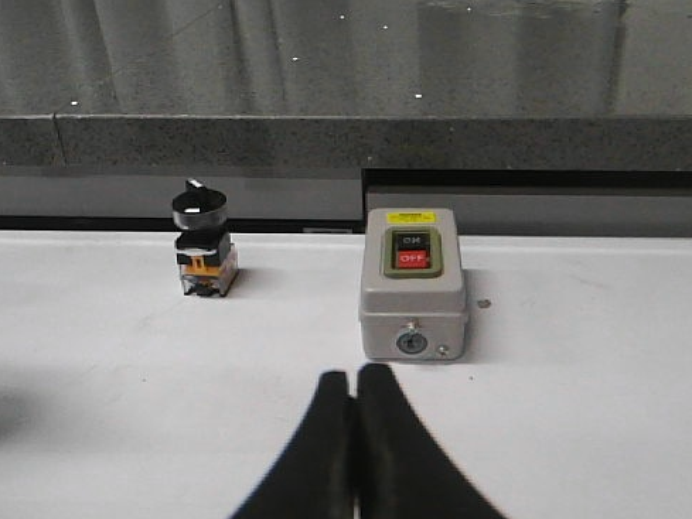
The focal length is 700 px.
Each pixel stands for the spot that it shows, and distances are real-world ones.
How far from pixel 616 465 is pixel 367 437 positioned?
0.278 metres

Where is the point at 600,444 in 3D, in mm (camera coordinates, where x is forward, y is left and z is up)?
(340, -122, -89)

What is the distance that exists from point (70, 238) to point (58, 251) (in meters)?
0.019

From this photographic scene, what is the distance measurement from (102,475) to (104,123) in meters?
0.265

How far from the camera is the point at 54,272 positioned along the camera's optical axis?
494 millimetres

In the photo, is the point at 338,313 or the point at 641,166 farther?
the point at 641,166

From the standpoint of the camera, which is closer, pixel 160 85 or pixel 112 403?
pixel 112 403

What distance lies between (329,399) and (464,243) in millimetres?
424

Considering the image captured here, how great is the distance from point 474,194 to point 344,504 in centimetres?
45.5

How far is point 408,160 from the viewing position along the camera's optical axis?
491 millimetres

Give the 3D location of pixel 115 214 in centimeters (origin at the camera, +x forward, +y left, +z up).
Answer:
(55.2, 18.2, 3.6)

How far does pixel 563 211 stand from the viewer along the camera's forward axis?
0.515 metres

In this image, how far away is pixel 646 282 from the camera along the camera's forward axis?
1.511 feet

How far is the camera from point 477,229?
529mm

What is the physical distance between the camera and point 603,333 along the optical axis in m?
0.415

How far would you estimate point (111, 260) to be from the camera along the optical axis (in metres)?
0.505

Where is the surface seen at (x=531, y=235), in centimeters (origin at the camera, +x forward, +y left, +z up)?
(52.6, -14.0, 1.8)

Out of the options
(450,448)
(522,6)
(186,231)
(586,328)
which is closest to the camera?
(450,448)

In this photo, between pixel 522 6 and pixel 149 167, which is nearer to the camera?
pixel 149 167

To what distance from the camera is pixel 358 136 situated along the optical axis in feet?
1.593

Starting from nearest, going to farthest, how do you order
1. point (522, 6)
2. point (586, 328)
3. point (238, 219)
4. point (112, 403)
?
point (112, 403) < point (586, 328) < point (238, 219) < point (522, 6)

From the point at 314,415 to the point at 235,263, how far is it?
389 millimetres

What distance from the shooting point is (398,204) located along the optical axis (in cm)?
52.8
